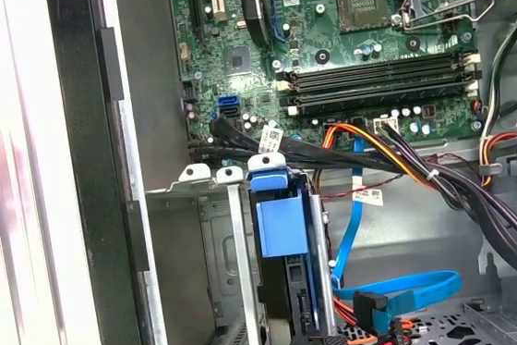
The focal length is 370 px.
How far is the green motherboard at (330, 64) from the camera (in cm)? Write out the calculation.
True size ≈ 23.5 cm
Endpoints: (179, 64), (463, 64)
Size in pixels = 463 - 179 = 284 px
Distance from the camera = focal length · true size / size in pixels = 370 · 23.5 / 284 = 30.6 cm
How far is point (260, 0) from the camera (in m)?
0.240
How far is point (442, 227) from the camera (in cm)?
32.6
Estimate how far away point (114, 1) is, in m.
0.161
